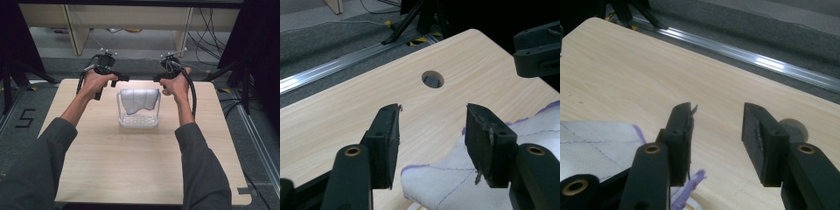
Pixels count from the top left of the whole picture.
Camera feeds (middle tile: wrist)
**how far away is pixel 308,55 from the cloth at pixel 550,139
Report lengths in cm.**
131.7 cm.

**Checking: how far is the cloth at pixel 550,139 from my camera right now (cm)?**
13.0 cm.

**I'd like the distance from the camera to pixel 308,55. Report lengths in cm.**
114.6 cm.

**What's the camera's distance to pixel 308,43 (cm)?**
119.8 cm.

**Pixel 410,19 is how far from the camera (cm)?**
129.7 cm.

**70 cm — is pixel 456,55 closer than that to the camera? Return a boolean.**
True

